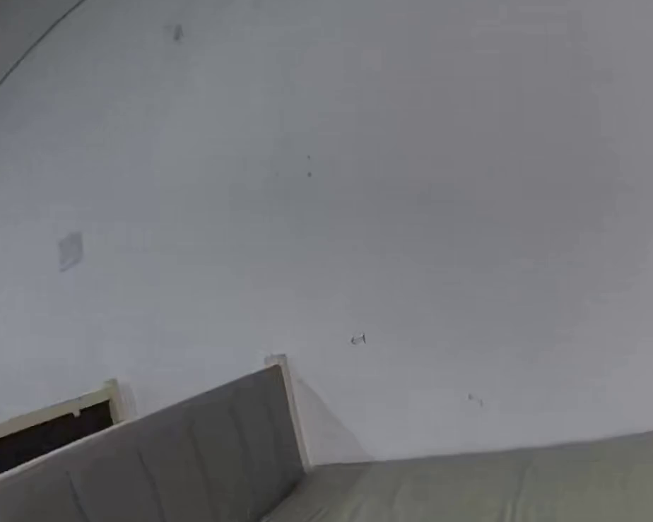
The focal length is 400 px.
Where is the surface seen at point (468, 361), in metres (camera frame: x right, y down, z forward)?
(0.404, 0.284, 1.077)

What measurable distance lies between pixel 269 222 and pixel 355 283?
36.2 centimetres

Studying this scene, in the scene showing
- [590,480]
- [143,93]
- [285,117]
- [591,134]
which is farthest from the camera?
[143,93]

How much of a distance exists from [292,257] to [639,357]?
1.12 meters

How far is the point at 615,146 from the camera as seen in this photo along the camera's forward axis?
3.130 ft

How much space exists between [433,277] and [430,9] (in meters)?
0.92

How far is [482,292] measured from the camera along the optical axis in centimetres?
107.9

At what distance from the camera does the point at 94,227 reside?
1.71 metres

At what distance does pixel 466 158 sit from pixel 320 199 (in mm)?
460

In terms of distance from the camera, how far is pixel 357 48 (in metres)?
1.28

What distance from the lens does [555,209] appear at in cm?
101.7

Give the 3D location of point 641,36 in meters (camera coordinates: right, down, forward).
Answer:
(0.914, -0.818, 0.920)

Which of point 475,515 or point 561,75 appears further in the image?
point 561,75

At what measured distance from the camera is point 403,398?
3.748 ft

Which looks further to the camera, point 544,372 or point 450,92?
point 450,92

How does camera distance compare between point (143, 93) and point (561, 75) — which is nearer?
point (561, 75)

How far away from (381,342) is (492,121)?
2.443ft

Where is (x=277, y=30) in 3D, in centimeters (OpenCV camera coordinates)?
(-23.0, -88.2, 141.5)

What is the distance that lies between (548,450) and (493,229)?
2.171 feet

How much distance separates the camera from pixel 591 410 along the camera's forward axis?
922 millimetres

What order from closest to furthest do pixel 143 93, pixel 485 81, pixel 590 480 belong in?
1. pixel 590 480
2. pixel 485 81
3. pixel 143 93

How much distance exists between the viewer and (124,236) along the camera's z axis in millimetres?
1623

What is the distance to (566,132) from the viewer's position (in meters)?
1.01
